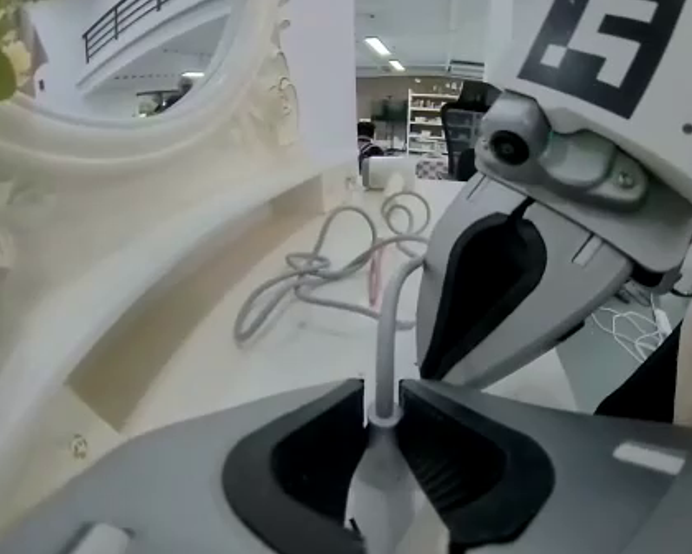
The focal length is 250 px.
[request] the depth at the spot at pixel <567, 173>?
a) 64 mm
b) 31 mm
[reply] a
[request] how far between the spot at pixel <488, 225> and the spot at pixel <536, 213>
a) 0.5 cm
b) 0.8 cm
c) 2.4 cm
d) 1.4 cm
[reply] c
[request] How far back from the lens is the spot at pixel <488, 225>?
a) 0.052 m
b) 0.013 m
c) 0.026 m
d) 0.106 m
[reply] d
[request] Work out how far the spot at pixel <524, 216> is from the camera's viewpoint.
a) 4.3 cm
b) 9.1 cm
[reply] b
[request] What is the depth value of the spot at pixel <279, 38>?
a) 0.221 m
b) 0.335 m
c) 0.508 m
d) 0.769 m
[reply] b
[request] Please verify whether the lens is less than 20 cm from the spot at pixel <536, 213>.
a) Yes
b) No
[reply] a
